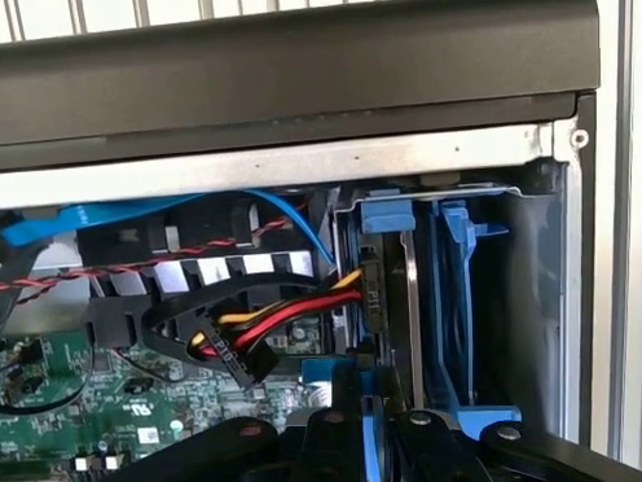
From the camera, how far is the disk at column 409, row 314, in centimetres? 17.5 centimetres.
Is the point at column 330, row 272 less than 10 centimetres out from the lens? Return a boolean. False
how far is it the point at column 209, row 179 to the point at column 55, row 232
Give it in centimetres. 6.0 centimetres.
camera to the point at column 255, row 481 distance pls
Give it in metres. 0.095 metres.
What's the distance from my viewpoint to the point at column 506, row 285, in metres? 0.212 metres.
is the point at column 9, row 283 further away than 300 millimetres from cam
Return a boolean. False
